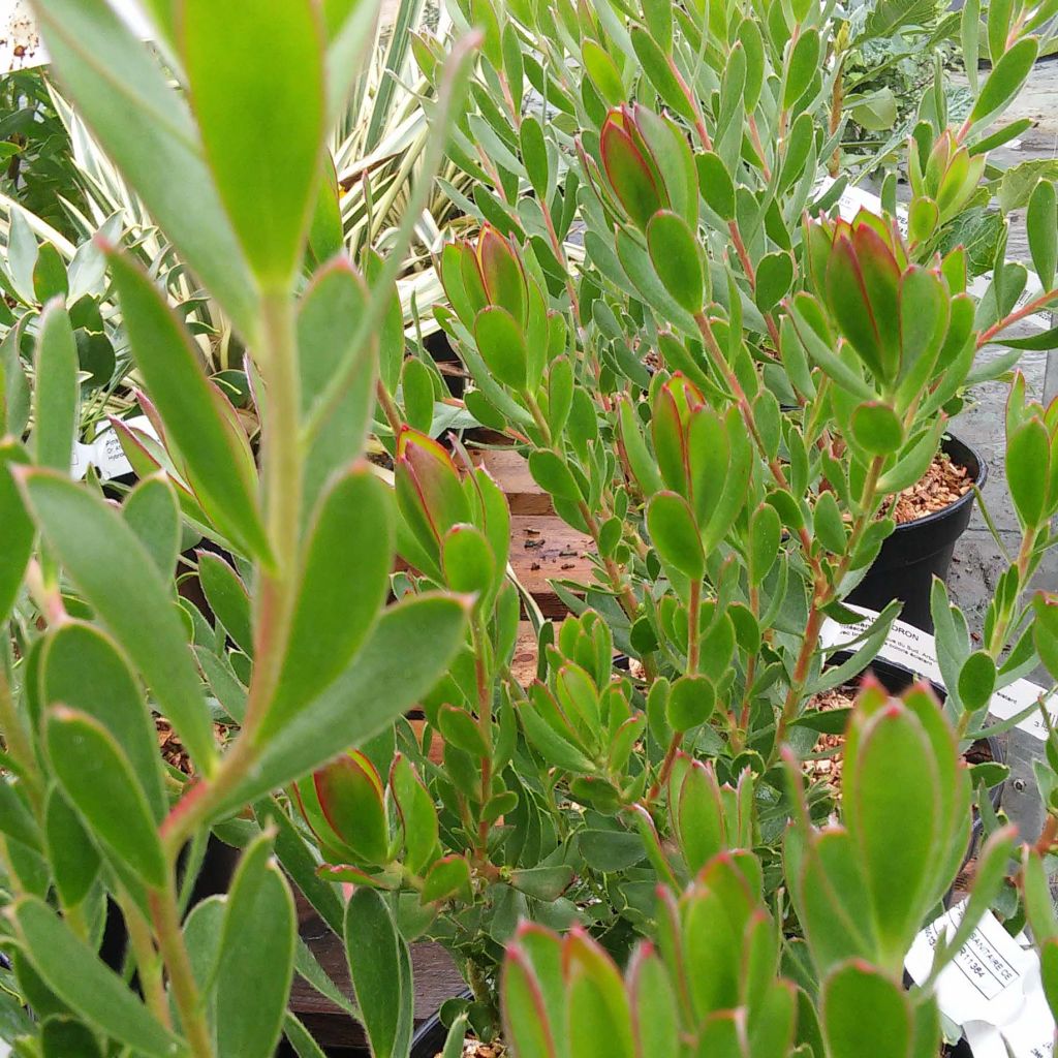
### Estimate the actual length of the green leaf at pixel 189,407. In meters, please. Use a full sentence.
The length of the green leaf at pixel 189,407 is about 0.062 m.

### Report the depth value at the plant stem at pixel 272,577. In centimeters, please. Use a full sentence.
Relative to the camera, the plant stem at pixel 272,577 sits at a depth of 30.8 cm.

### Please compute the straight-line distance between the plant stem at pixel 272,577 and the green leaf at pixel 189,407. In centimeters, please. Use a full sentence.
The 3D distance between the plant stem at pixel 272,577 and the green leaf at pixel 189,407 comes to 3.5 cm.

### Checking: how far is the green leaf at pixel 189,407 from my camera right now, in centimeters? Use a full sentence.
The green leaf at pixel 189,407 sits 31.1 cm from the camera.

